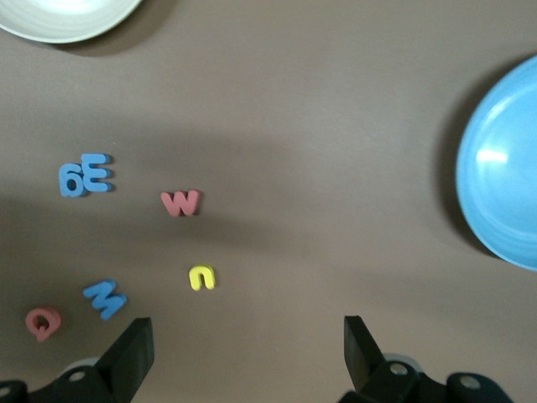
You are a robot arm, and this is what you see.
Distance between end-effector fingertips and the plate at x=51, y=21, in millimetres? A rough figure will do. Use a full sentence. From the end effector fingertips to the plate at x=51, y=21 it is 311 mm.
